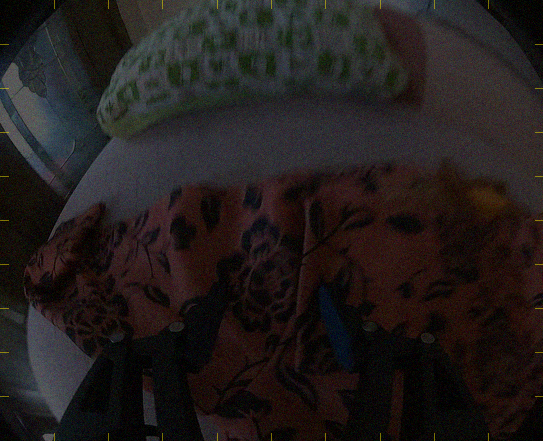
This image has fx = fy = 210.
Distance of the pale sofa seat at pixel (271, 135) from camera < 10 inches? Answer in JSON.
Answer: {"value": true}
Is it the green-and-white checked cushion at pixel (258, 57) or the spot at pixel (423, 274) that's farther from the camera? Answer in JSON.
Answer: {"value": "green-and-white checked cushion at pixel (258, 57)"}
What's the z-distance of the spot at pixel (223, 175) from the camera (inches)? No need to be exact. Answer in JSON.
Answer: {"value_in": 6}
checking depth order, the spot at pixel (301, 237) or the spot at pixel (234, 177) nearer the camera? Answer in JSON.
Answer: {"value": "spot at pixel (301, 237)"}
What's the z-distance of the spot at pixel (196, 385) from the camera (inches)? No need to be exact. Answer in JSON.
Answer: {"value_in": 3}
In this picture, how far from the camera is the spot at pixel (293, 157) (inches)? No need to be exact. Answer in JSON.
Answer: {"value_in": 6}
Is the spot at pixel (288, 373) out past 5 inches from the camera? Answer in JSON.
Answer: {"value": false}
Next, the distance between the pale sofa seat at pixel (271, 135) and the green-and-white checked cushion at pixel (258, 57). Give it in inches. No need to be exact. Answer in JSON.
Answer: {"value_in": 5}
